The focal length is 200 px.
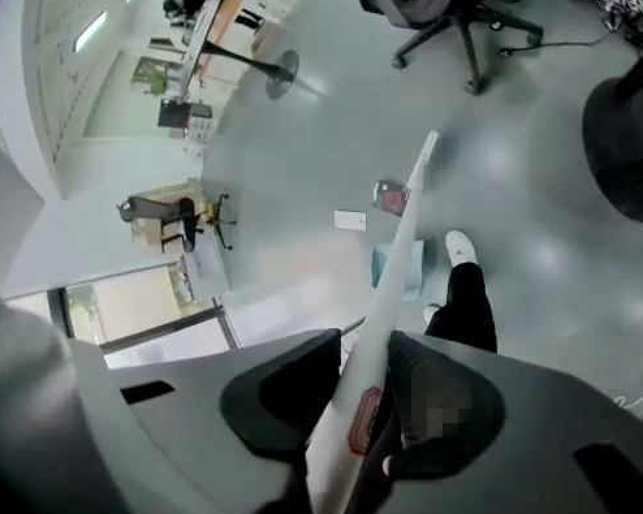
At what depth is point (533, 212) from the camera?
0.463m

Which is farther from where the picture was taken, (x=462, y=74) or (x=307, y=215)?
(x=307, y=215)

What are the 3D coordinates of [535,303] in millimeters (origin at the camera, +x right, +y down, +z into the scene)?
(845, 230, 512)

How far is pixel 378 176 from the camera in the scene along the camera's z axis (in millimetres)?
892

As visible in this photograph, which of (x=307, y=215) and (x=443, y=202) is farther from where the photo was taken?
(x=307, y=215)

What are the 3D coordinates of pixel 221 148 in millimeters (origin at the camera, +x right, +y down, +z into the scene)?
(-1346, -1342, 2278)

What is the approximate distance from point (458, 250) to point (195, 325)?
11.952 feet

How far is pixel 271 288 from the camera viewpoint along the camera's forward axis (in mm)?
1868

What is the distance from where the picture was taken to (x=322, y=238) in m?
1.255

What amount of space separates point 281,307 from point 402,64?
1.953 meters

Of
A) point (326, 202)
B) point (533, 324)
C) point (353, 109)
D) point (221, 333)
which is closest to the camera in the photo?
point (533, 324)

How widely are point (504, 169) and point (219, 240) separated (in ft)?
9.846

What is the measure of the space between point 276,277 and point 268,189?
75.3 cm

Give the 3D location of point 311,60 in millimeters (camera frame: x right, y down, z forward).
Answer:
(-143, -1375, 1019)

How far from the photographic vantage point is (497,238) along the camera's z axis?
0.582 meters

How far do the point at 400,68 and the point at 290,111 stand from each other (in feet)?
2.850

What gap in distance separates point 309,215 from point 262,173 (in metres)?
0.709

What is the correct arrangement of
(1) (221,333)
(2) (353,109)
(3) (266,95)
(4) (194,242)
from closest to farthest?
1. (2) (353,109)
2. (3) (266,95)
3. (4) (194,242)
4. (1) (221,333)

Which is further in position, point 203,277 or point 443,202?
point 203,277

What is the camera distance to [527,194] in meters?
0.461

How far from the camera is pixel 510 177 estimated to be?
0.491m

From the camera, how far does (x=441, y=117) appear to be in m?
0.608

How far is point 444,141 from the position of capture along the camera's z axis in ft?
2.074
